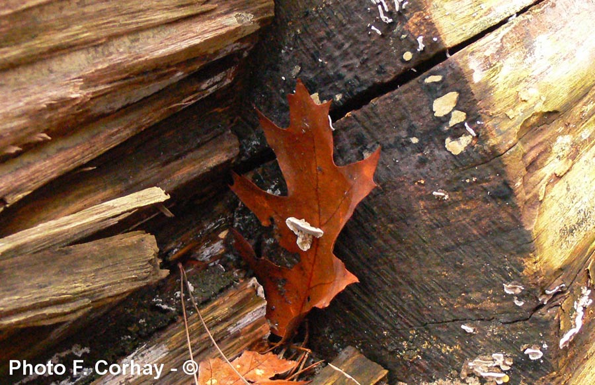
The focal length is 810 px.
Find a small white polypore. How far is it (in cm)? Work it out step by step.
Location: (303, 231)
Edge pixels: (288, 217), (312, 239)
Size in the image = sqrt((312 - 288)^2 + (239 - 217)^2) = 33 px
Actual size ≈ 1.6 cm
Depth = focal length * actual size / size in the image = 810 * 1.6 / 33 = 39.3 cm
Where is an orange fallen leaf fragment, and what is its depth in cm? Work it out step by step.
Location: (304, 212)
Edge pixels: (288, 337), (304, 86)
Size in the image = sqrt((304 - 288)^2 + (337 - 86)^2) = 252 px
Actual size ≈ 12.7 cm
Depth = focal length * actual size / size in the image = 810 * 12.7 / 252 = 40.8 cm
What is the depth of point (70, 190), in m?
0.382
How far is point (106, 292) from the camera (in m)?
0.363
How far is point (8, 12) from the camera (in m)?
0.332
